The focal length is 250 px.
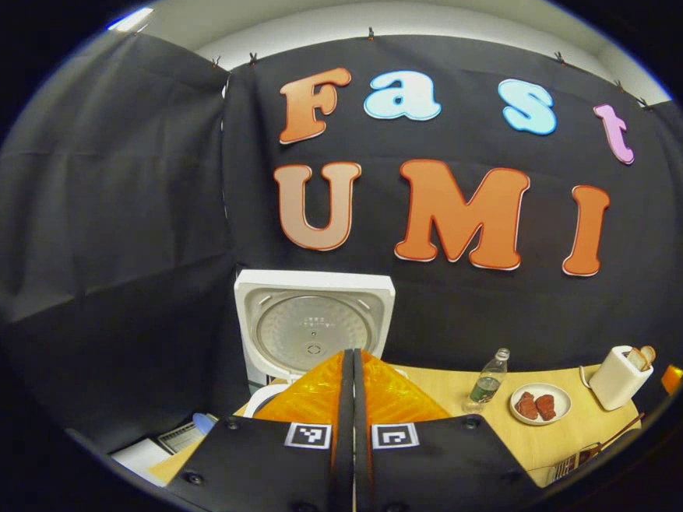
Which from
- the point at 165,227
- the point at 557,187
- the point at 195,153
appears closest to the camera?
the point at 557,187

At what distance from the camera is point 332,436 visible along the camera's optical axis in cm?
6.5

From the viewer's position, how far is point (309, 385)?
10.4 cm

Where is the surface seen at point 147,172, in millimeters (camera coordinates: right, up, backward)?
(-591, 283, -544)

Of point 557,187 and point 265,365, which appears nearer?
point 265,365

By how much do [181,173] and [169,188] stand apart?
3.31 inches

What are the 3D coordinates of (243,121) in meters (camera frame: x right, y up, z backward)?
(-0.419, 0.639, -0.848)

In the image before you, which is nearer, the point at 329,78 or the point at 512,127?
the point at 512,127

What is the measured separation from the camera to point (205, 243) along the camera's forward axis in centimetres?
79.6

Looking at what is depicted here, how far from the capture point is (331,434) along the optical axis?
6.1 centimetres

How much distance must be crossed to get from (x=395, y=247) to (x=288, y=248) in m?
0.390

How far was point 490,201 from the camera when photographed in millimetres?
541

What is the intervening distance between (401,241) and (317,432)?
0.641 m

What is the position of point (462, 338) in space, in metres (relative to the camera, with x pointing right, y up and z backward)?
(0.356, -0.282, -0.641)

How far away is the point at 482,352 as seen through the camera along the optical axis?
0.616 meters

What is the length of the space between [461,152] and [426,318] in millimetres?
541

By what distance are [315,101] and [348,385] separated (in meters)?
0.918

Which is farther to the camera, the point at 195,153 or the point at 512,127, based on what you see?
the point at 195,153

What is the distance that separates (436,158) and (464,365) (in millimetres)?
706

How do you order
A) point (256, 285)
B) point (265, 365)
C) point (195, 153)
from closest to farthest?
1. point (256, 285)
2. point (265, 365)
3. point (195, 153)

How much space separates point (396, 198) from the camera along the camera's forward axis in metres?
0.655

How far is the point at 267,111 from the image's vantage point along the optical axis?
796mm

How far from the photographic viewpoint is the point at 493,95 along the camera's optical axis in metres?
0.473
